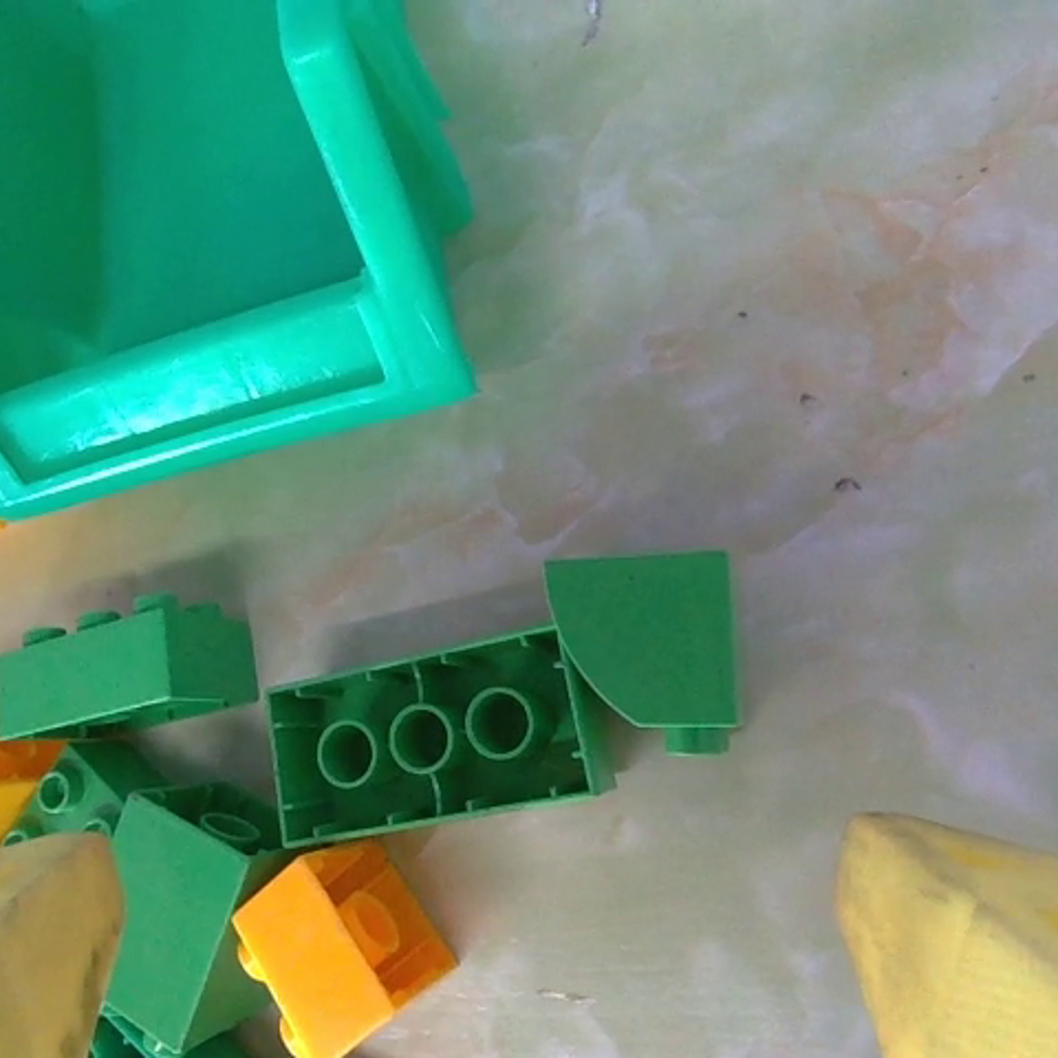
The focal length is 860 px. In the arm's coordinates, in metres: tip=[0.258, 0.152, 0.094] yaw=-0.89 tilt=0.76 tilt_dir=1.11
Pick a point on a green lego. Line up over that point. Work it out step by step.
Green lego: at (481, 728)
Where the gripper would land: (633, 808)
Offset right in the picture ~ -0.024 m
Offset up in the picture ~ 0.015 m
Picture right, in the arm's axes = (cos(yaw), sin(yaw)) = (cos(-0.89), sin(-0.89)) = (0.629, -0.777)
Picture up, in the arm's axes = (-sin(yaw), cos(yaw)) = (0.777, 0.629)
Move = offset right * picture right + offset up * picture up = -0.024 * (0.629, -0.777) + 0.015 * (0.777, 0.629) = (-0.003, 0.028) m
New position = tip + move = (0.258, 0.152) + (-0.003, 0.028) = (0.255, 0.180) m
Length of the move = sqrt((-0.003)**2 + 0.028**2) = 0.028 m
Lined up before moving (within 0.02 m)? 0.028 >= 0.02, so no
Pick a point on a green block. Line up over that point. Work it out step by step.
Green block: at (168, 662)
Where the gripper would land: (633, 808)
Offset right in the picture ~ -0.086 m
Offset up in the picture ~ 0.030 m
Picture right, in the arm's axes = (cos(yaw), sin(yaw)) = (cos(-0.89), sin(-0.89)) = (0.629, -0.777)
Picture up, in the arm's axes = (-sin(yaw), cos(yaw)) = (0.777, 0.629)
Move = offset right * picture right + offset up * picture up = -0.086 * (0.629, -0.777) + 0.030 * (0.777, 0.629) = (-0.031, 0.086) m
New position = tip + move = (0.258, 0.152) + (-0.031, 0.086) = (0.227, 0.238) m
Length of the move = sqrt((-0.031)**2 + 0.086**2) = 0.091 m
Lined up before moving (within 0.02 m)? 0.091 >= 0.02, so no
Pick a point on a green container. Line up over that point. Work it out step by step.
Green container: at (124, 243)
Where the gripper would land: (633, 808)
Offset right in the picture ~ -0.132 m
Offset up in the picture ~ 0.152 m
Picture right, in the arm's axes = (cos(yaw), sin(yaw)) = (cos(-0.89), sin(-0.89)) = (0.629, -0.777)
Picture up, in the arm's axes = (-sin(yaw), cos(yaw)) = (0.777, 0.629)
Move = offset right * picture right + offset up * picture up = -0.132 * (0.629, -0.777) + 0.152 * (0.777, 0.629) = (0.035, 0.198) m
New position = tip + move = (0.258, 0.152) + (0.035, 0.198) = (0.293, 0.350) m
Length of the move = sqrt(0.035**2 + 0.198**2) = 0.201 m
Lined up before moving (within 0.02 m)? 0.201 >= 0.02, so no
